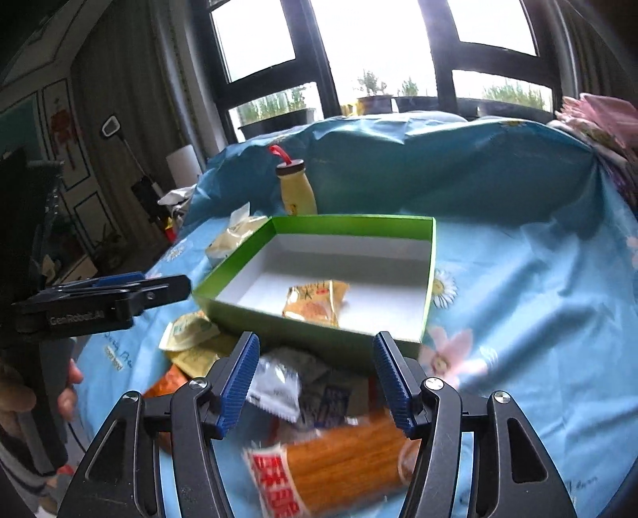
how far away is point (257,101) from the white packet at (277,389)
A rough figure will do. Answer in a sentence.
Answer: The distance is about 151 cm.
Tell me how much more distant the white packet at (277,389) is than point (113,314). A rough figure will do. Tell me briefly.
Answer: Roughly 10 cm farther from the camera.
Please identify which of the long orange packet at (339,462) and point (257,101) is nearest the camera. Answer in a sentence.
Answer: That would be the long orange packet at (339,462).
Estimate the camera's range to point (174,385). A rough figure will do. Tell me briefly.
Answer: Depth: 20 cm.
